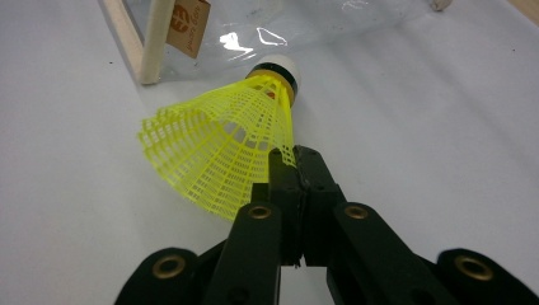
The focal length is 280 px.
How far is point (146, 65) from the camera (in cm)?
14.8
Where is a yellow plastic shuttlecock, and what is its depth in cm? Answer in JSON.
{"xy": [210, 136], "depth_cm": 10.3}
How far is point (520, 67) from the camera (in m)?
0.210
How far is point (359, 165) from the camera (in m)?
0.154
